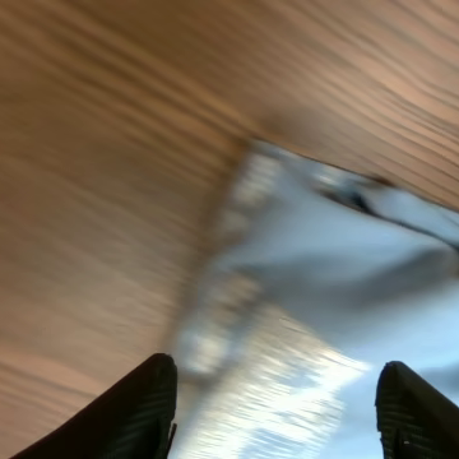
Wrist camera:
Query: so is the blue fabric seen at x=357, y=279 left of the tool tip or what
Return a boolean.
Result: false
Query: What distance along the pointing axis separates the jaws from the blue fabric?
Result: approximately 10.3 cm
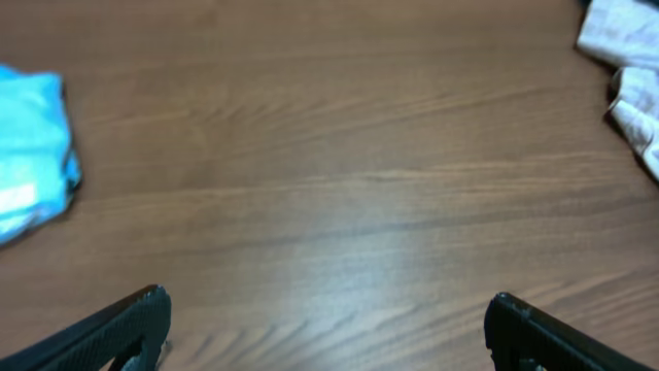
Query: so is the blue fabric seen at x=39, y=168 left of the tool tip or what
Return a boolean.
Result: true
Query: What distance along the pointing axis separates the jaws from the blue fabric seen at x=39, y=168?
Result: approximately 24.3 cm
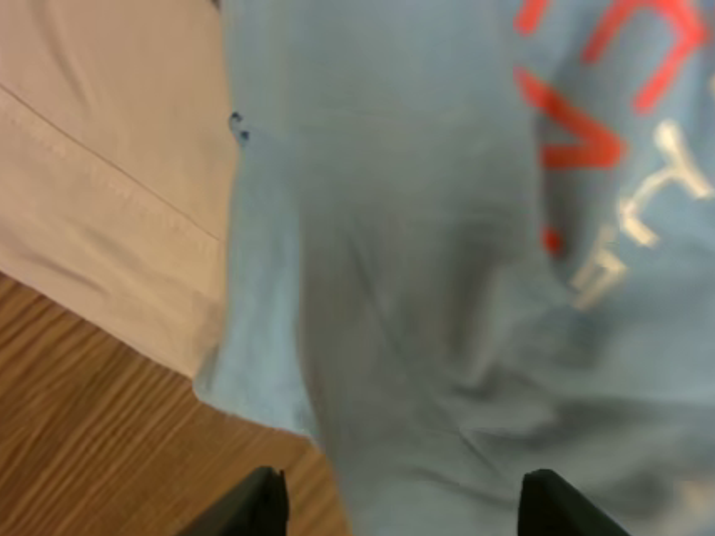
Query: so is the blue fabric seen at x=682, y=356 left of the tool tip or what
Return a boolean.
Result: false
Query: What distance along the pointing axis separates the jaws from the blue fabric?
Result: approximately 12.4 cm
